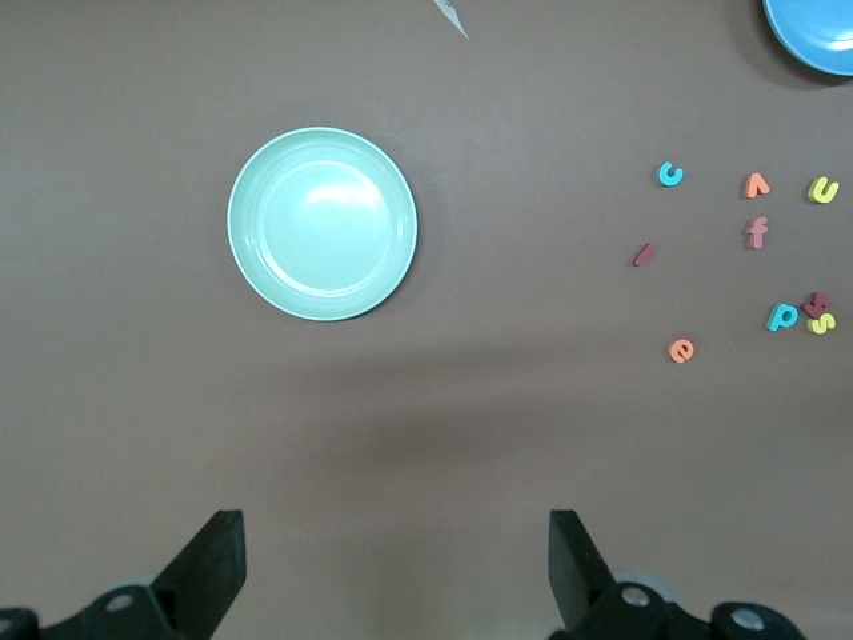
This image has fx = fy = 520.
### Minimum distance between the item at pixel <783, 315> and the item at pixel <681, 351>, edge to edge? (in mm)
83 millimeters

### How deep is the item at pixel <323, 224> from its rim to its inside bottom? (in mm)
17 millimeters

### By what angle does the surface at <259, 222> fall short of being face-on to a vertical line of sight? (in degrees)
22 deg

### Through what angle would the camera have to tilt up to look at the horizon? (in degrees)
81 deg

